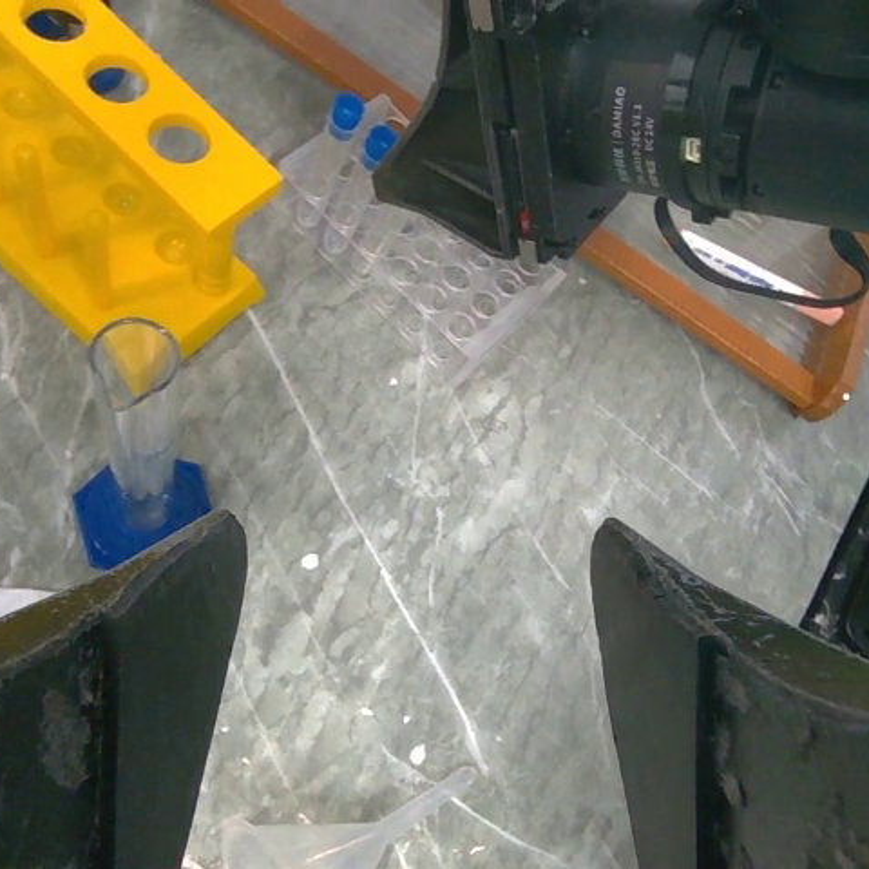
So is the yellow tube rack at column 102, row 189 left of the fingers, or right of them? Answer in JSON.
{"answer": "left"}
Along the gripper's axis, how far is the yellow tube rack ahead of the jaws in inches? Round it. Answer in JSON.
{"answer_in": 9}
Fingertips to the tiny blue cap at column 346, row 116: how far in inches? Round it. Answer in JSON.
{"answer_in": 9}
